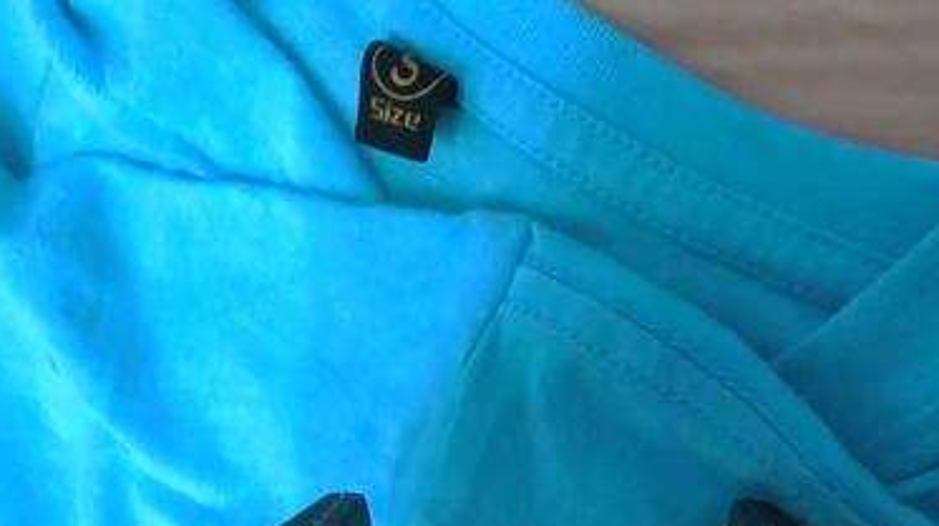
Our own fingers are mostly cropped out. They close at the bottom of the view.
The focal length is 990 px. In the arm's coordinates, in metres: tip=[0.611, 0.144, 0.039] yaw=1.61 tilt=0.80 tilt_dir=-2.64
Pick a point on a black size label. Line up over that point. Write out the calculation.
Black size label: at (409, 89)
Spot straight below the gripper: (558, 510)
Gap right in the image: about -0.026 m
Gap up in the image: about 0.065 m
Image right, in the arm's axes = (cos(yaw), sin(yaw)) = (cos(1.61), sin(1.61)) = (-0.039, 0.999)
Image up, in the arm's axes = (-sin(yaw), cos(yaw)) = (-0.999, -0.039)
Move = gap right * image right + gap up * image up = -0.026 * (-0.039, 0.999) + 0.065 * (-0.999, -0.039) = (-0.064, -0.029) m
Goal = tip + move = (0.611, 0.144) + (-0.064, -0.029) = (0.547, 0.115) m
Length of the move = sqrt((-0.064)^2 + (-0.029)^2) = 0.070 m
Lined up before the move (within 0.02 m)? 0.070 >= 0.02, so no
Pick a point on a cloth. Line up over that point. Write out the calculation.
Cloth: at (122, 313)
Spot straight below the gripper: (558, 510)
Gap right in the image: about -0.091 m
Gap up in the image: about 0.028 m
Image right, in the arm's axes = (cos(yaw), sin(yaw)) = (cos(1.61), sin(1.61)) = (-0.039, 0.999)
Image up, in the arm's axes = (-sin(yaw), cos(yaw)) = (-0.999, -0.039)
Move = gap right * image right + gap up * image up = -0.091 * (-0.039, 0.999) + 0.028 * (-0.999, -0.039) = (-0.024, -0.092) m
Goal = tip + move = (0.611, 0.144) + (-0.024, -0.092) = (0.587, 0.052) m
Length of the move = sqrt((-0.024)^2 + (-0.092)^2) = 0.095 m
Lined up before the move (within 0.02 m)? 0.095 >= 0.02, so no
